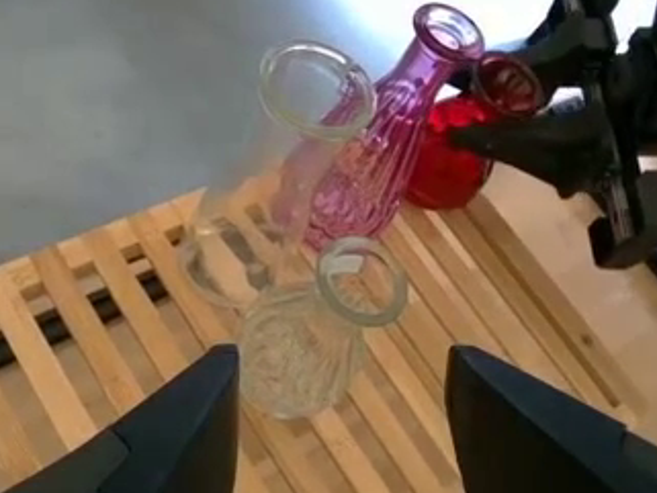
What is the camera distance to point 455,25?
294 mm

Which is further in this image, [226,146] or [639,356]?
[226,146]

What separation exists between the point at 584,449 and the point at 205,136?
5.655 feet

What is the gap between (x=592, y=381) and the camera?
42.6 centimetres

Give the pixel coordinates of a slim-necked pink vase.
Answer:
(381, 142)

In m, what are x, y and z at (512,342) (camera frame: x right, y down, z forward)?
(0.113, 0.060, 0.417)

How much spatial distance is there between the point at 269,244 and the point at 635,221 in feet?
0.62

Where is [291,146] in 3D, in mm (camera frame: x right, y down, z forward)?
(-15, -38, 254)

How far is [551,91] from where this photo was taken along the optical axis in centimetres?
39.4

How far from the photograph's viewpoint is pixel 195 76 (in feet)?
6.01

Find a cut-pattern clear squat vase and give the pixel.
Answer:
(316, 326)

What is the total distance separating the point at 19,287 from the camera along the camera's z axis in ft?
1.02

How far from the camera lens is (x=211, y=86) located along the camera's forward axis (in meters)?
1.84

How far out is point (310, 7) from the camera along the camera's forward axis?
7.222 ft

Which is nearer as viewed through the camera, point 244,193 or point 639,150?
point 244,193

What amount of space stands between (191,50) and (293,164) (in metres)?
1.74

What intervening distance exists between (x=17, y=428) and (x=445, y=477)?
0.21 metres

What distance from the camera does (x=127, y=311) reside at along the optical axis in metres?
0.33

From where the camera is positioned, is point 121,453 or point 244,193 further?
point 244,193

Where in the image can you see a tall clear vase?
(305, 148)
